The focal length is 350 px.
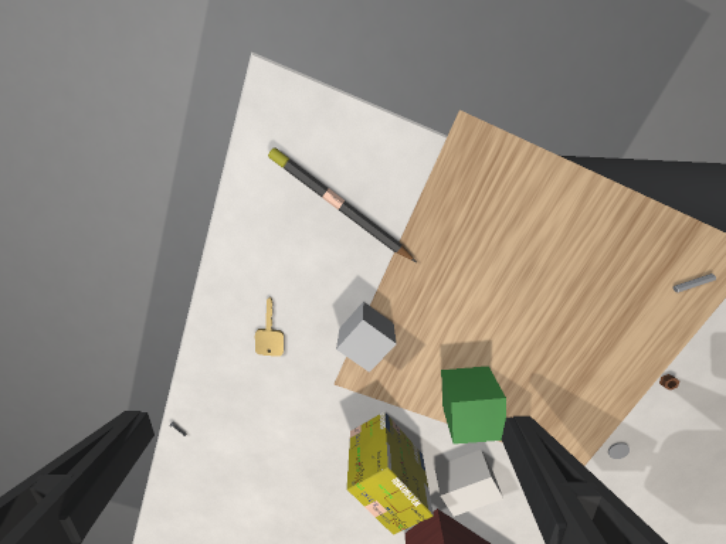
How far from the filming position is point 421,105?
104.9cm

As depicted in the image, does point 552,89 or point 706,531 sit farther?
point 552,89

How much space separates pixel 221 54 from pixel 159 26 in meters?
0.182

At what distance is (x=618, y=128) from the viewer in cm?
106.3

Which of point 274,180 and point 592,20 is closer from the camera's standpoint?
point 274,180

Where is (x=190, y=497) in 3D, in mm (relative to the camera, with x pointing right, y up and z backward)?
(-201, -263, -408)

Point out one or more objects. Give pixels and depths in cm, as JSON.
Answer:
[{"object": "pencil", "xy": [338, 201], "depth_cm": 28.0}, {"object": "block", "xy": [366, 337], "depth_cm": 29.1}, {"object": "nut", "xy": [669, 381], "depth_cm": 34.4}, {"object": "key", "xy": [270, 336], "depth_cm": 32.9}, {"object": "cube", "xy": [472, 404], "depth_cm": 30.0}, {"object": "box", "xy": [387, 475], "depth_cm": 29.9}]

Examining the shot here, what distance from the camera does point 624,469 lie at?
384 millimetres

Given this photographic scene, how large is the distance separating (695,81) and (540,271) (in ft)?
3.976

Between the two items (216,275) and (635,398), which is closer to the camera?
(216,275)

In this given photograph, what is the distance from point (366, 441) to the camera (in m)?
0.341

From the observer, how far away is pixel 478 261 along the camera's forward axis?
30.5 centimetres

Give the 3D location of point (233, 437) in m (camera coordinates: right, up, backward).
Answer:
(-0.139, -0.177, -0.376)

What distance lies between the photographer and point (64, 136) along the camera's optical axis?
3.586 ft

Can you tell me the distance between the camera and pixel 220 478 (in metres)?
0.396

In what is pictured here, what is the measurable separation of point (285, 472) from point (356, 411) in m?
0.117

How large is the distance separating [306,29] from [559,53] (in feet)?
2.364

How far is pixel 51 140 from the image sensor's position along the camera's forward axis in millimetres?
1098
